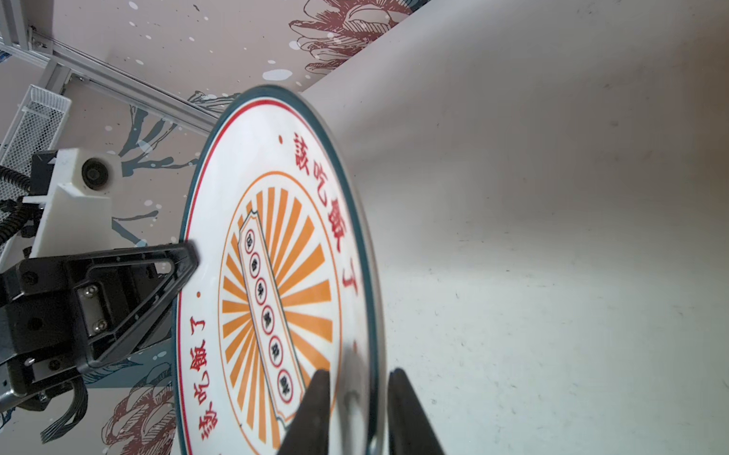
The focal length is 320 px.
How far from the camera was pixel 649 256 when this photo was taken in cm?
18.7

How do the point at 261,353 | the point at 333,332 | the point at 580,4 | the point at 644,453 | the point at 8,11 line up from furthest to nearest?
the point at 8,11
the point at 580,4
the point at 644,453
the point at 261,353
the point at 333,332

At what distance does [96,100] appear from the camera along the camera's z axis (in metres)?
0.619

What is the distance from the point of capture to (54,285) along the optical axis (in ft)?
0.606

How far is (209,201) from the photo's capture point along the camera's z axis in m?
0.192

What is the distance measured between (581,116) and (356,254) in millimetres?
225

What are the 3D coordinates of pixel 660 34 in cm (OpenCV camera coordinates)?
(19.3, -11.8, 20.3)

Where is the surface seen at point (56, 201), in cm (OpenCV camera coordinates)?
(-20.2, -1.6, 20.5)

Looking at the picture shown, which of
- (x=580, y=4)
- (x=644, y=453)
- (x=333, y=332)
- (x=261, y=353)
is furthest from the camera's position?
(x=580, y=4)

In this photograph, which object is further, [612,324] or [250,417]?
[612,324]

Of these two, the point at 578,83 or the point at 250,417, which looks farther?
the point at 578,83

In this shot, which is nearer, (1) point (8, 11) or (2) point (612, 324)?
(2) point (612, 324)

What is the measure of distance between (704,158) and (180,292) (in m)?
0.314

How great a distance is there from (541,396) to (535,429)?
0.062 ft

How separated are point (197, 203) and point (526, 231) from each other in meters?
0.228

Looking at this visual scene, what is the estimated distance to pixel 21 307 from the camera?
175 mm

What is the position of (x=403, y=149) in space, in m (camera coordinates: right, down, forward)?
(0.043, -0.082, 0.353)

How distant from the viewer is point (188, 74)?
610 millimetres

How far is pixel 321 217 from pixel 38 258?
184 millimetres

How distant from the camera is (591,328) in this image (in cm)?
20.0

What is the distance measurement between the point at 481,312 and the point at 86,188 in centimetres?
29.4

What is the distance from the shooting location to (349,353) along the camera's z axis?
0.332 feet

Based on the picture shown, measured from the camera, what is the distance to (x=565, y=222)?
0.222m
